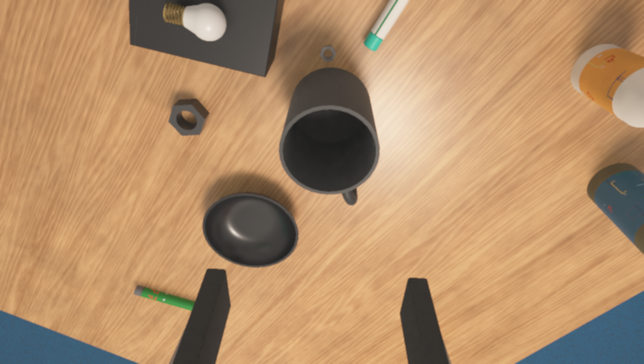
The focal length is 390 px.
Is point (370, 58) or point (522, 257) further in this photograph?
point (522, 257)

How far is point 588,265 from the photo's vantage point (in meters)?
0.491

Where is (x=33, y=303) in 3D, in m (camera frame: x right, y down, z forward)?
(-0.419, 0.177, 0.564)

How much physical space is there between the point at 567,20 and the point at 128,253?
546mm

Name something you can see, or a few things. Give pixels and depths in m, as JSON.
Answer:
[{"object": "bulb", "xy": [197, 19], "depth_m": 0.269}, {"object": "nut", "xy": [326, 58], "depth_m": 0.356}, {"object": "bottle", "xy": [612, 81], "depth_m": 0.309}, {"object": "mug", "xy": [329, 135], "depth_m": 0.399}, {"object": "bowl", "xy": [250, 230], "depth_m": 0.471}, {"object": "marker", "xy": [163, 297], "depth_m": 0.533}]

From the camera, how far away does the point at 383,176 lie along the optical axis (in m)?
0.429

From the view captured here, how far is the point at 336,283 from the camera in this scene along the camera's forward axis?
523 millimetres

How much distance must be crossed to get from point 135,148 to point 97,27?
12.3 centimetres

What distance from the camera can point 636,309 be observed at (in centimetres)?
174.0

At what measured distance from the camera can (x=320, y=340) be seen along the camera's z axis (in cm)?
59.1

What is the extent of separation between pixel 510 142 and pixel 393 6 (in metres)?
0.190

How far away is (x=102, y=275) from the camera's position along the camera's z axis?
0.528 meters

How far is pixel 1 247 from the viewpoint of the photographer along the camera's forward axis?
1.658 ft

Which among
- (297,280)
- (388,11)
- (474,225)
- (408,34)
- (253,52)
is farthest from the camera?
(297,280)

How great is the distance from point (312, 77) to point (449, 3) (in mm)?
133

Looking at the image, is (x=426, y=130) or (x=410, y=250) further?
(x=410, y=250)

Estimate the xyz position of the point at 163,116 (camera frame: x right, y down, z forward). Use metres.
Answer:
(-0.162, -0.067, 0.398)

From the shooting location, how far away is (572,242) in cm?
47.2
